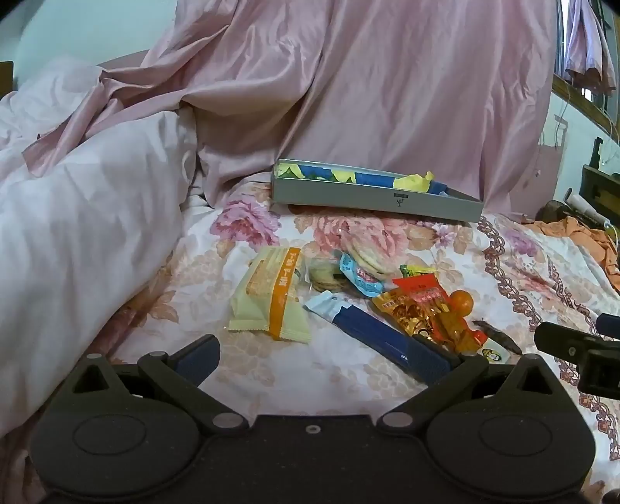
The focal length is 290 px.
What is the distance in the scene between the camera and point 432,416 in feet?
0.195

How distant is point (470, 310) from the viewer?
33.2 cm

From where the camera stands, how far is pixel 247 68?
461 millimetres

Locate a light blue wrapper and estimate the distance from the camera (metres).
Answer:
(359,275), 0.343 metres

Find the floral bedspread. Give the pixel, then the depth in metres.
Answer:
[310,368], 0.246 metres

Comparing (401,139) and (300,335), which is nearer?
(300,335)

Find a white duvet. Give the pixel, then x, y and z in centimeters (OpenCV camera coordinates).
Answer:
[78, 233], at (-18.5, -2.8, 17.3)

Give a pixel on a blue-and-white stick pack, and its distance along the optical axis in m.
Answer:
[372, 333], 0.286 m

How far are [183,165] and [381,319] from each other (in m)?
0.356

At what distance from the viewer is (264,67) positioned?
460 millimetres

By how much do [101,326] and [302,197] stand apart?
0.287 metres

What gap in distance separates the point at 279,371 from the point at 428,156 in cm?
65.7

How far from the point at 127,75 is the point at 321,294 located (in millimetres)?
484

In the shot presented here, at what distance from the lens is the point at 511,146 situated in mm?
636

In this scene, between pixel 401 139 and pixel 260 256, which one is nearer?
pixel 260 256

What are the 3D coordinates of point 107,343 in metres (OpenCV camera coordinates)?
(-0.181, 0.066, 0.203)

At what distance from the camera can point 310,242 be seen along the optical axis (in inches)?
16.38

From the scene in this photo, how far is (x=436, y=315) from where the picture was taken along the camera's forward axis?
30.9 centimetres

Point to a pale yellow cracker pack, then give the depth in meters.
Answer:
(271,299), 0.261 meters

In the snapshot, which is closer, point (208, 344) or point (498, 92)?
point (208, 344)

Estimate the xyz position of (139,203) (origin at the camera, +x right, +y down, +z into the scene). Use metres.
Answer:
(-0.179, -0.067, 0.256)

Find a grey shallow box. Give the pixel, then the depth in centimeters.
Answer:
(372,200), 39.0 centimeters

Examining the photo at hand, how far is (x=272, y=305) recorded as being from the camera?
0.859 ft
